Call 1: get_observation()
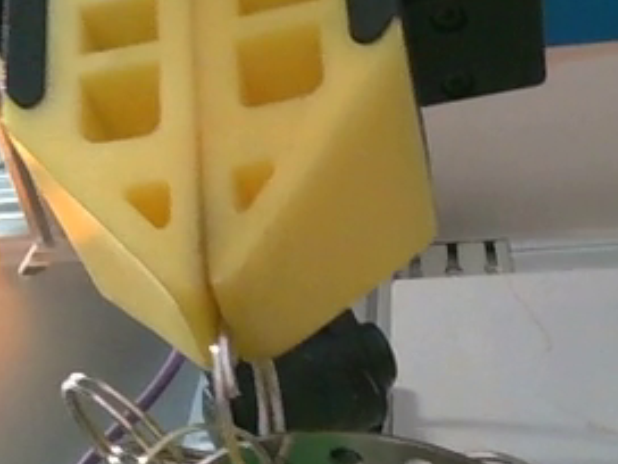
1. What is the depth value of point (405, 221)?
108 millimetres.
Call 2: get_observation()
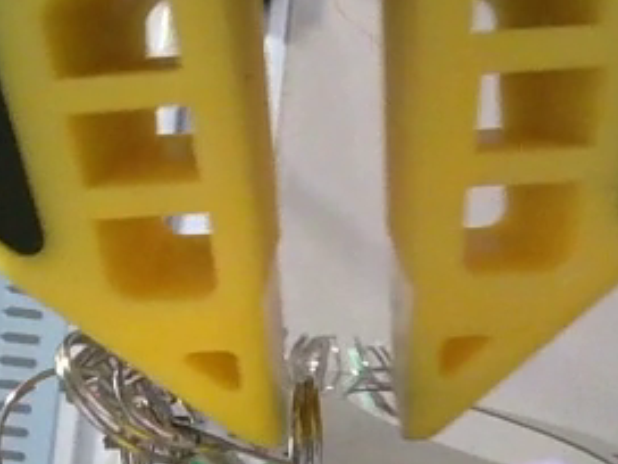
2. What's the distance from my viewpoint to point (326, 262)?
Looks like 418 millimetres.
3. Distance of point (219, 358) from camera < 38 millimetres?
No.
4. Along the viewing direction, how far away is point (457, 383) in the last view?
90 millimetres.
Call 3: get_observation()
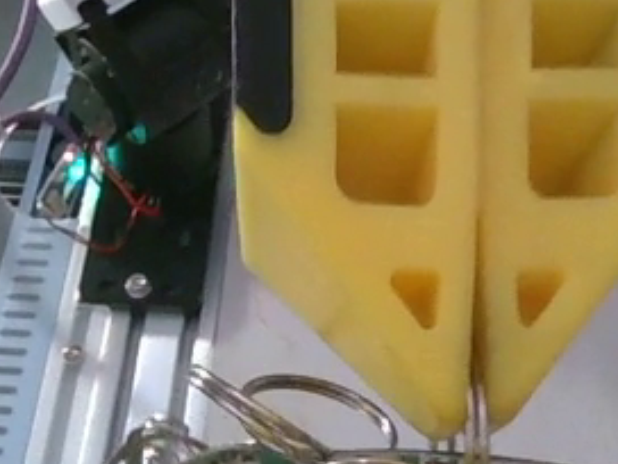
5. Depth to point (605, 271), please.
I'd estimate 91 millimetres.
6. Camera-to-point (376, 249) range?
Around 89 millimetres.
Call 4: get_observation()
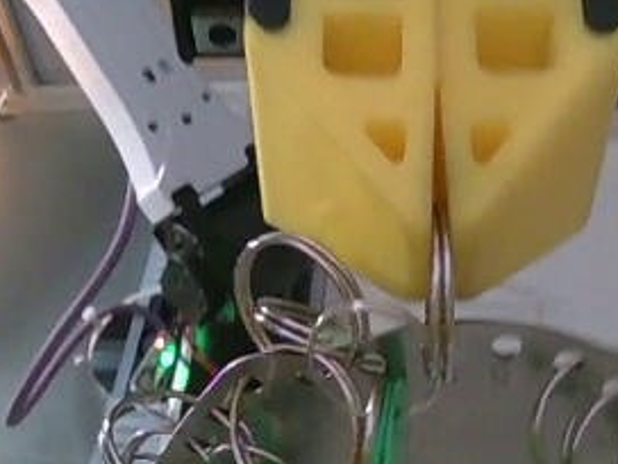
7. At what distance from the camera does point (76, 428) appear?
Maybe 544 millimetres.
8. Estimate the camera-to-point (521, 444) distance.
It's about 515 millimetres away.
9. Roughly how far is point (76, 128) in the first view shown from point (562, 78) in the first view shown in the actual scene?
It comes to 616 millimetres.
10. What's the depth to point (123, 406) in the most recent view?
I'd estimate 546 millimetres.
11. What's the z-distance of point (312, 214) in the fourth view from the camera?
The depth is 121 millimetres.
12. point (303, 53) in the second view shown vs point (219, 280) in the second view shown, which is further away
Point (303, 53) in the second view shown is the farther one.
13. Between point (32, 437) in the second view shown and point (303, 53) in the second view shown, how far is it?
Just about 219 millimetres.
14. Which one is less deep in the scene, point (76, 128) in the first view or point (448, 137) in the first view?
Should be point (76, 128) in the first view.
